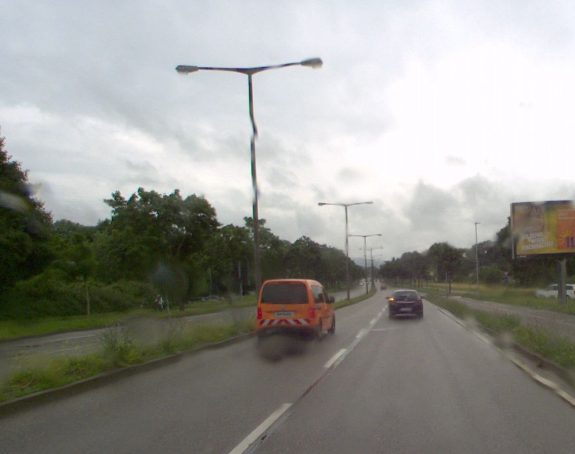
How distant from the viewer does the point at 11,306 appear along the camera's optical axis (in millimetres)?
35817

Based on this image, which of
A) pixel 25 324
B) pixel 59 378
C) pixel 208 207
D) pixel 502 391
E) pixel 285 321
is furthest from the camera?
pixel 208 207

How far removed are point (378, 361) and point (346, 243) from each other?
42.0 m

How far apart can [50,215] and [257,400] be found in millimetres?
33461

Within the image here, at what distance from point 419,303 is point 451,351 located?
490 inches

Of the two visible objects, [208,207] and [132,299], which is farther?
[132,299]

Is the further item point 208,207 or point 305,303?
point 208,207

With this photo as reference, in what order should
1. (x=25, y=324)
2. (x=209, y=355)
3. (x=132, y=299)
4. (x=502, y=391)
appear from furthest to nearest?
(x=132, y=299) > (x=25, y=324) > (x=209, y=355) > (x=502, y=391)

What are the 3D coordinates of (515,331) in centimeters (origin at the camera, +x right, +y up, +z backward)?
(594, -265, -1206)

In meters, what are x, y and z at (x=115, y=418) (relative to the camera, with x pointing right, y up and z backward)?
(-1.95, -2.26, -6.42)

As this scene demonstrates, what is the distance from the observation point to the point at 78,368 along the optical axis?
913cm

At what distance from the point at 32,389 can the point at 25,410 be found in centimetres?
53

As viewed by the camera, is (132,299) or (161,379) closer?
(161,379)

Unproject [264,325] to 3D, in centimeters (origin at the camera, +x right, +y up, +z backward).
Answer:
(-47, -246, -1303)

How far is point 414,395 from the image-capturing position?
21.4 ft

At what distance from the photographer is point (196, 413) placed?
648 centimetres

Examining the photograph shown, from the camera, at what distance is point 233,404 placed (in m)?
6.69

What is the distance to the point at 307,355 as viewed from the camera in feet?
36.2

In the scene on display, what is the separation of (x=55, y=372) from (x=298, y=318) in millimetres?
5886

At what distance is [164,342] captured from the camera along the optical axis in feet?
42.7

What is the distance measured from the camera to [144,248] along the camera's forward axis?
135 ft

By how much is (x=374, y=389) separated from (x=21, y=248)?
34.1 m

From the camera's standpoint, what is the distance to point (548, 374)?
7348 mm
